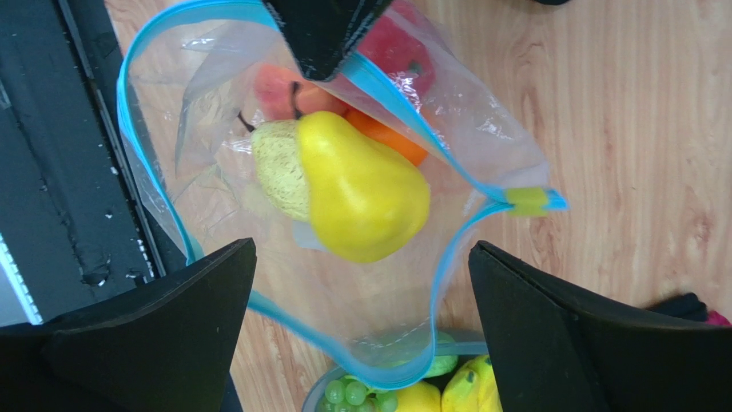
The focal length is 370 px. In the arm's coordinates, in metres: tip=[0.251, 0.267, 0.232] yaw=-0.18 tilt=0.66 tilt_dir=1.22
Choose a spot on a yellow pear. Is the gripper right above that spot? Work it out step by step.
Yellow pear: pixel (365, 197)
Going straight down, the gripper lands at: (352, 226)
Error right in the image ≈ 0.007 m
Error up in the image ≈ 0.014 m
Image right, in the arm's axes = (cos(yaw), sin(yaw)) = (cos(-0.18), sin(-0.18)) = (0.984, -0.179)
Image up, in the arm's axes = (-sin(yaw), cos(yaw)) = (0.179, 0.984)
Move = error right × image right + error up × image up = 0.007 × (0.984, -0.179) + 0.014 × (0.179, 0.984) = (0.009, 0.013) m
New position = tip + move = (0.251, 0.267) + (0.009, 0.013) = (0.260, 0.280) m
Length of the move = √(0.009² + 0.013²) = 0.016 m
Lined up (within 0.02 m)? 0.016 < 0.02, so yes
